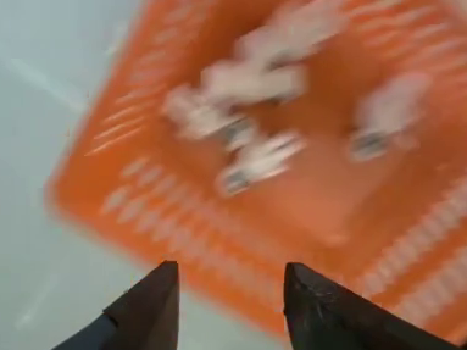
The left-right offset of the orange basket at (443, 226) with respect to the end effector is 3.6in right.
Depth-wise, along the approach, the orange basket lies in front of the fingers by 2.4in.
